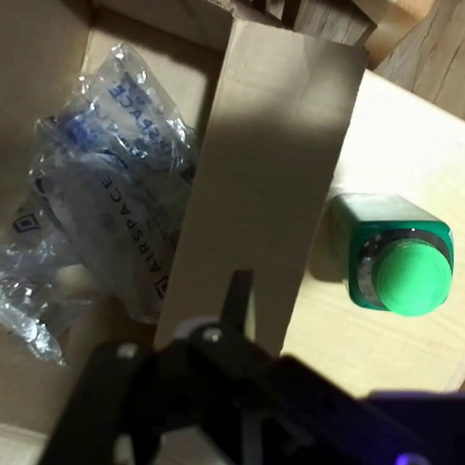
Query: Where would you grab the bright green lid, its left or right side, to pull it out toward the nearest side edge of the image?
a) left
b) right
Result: b
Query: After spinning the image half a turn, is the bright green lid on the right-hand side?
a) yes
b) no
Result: b
